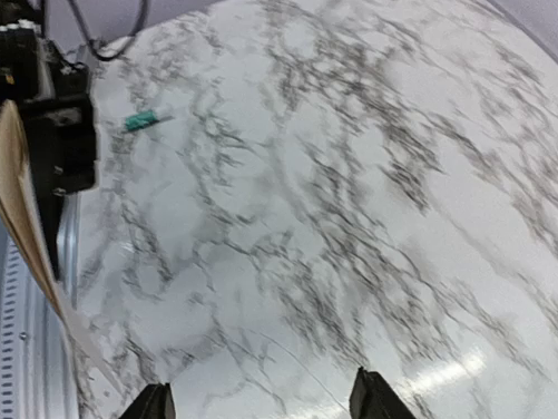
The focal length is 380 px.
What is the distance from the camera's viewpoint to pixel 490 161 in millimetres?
379

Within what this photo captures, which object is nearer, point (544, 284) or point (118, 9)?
point (544, 284)

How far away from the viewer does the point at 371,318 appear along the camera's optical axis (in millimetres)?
322

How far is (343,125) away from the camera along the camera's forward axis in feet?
1.44

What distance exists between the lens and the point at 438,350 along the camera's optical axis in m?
0.29

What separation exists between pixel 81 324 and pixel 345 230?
0.967ft

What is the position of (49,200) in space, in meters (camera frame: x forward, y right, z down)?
(0.178, -0.121, -0.005)

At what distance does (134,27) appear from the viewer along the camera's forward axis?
0.70 metres

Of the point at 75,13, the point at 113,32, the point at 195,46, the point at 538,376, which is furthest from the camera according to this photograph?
the point at 113,32

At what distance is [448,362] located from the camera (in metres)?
0.29

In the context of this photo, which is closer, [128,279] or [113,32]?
[128,279]

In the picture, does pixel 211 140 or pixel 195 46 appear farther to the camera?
pixel 195 46

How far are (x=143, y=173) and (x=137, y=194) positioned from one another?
3.2cm

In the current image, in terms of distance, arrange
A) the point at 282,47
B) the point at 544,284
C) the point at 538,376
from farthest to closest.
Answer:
the point at 282,47
the point at 544,284
the point at 538,376

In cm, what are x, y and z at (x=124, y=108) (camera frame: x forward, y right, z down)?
(53.8, -23.4, -15.4)

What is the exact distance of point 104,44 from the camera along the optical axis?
675 mm

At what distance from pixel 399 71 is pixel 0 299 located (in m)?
0.61

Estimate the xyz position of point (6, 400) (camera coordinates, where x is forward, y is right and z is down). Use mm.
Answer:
(327, -311, 224)

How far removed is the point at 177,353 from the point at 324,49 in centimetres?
44.2

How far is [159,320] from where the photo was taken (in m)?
0.35

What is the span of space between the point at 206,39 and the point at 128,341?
48.6 centimetres

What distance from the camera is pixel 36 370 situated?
1.128ft

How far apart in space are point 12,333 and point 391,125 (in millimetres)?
520
